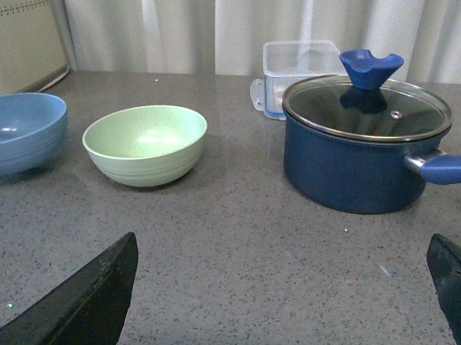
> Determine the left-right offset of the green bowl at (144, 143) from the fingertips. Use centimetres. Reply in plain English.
The sideways correction needed to align the end effector with the green bowl at (144, 143) is 13.6 cm left.
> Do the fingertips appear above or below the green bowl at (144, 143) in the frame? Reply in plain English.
The fingertips appear below the green bowl at (144, 143) in the frame.
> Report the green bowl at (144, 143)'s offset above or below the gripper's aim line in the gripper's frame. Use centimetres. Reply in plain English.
For the arm to point straight at the green bowl at (144, 143), its up/down shift in gripper coordinates is 12.9 cm down.
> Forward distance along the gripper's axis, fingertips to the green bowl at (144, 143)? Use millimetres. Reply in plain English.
In the gripper's forward direction, the gap from the tips to the green bowl at (144, 143) measures 317 mm.
